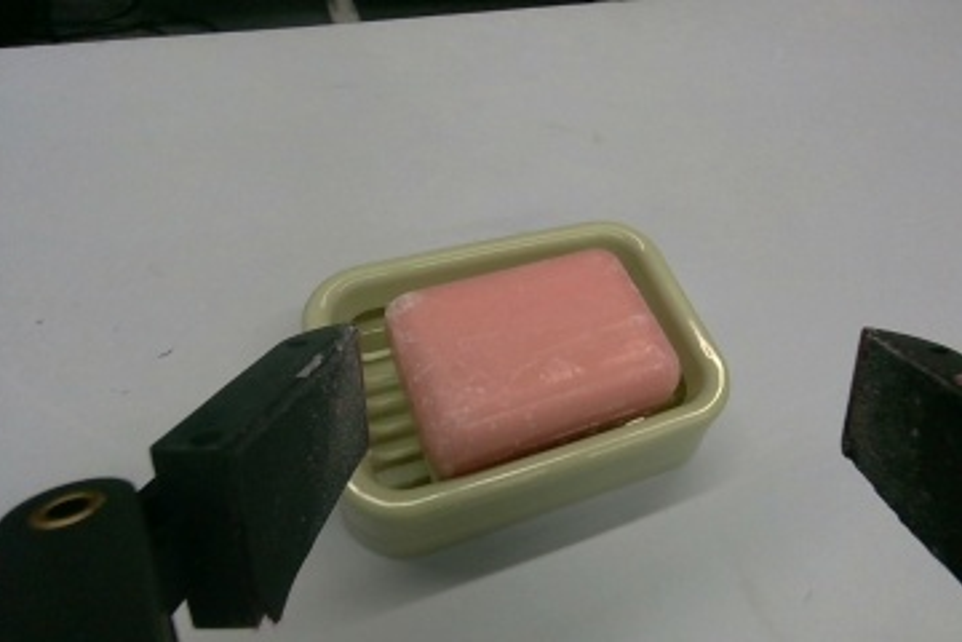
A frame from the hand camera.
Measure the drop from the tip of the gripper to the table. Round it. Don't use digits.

Nine centimetres

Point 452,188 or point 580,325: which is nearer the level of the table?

Point 452,188

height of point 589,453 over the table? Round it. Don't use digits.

Three centimetres

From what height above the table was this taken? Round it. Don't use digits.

Eighteen centimetres

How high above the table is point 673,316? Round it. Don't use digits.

Three centimetres

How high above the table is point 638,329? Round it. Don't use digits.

Five centimetres

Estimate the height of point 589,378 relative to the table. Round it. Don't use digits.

Four centimetres

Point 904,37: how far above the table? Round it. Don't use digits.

Zero centimetres

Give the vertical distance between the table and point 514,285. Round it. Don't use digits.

Five centimetres

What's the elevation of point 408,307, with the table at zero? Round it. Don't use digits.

Five centimetres

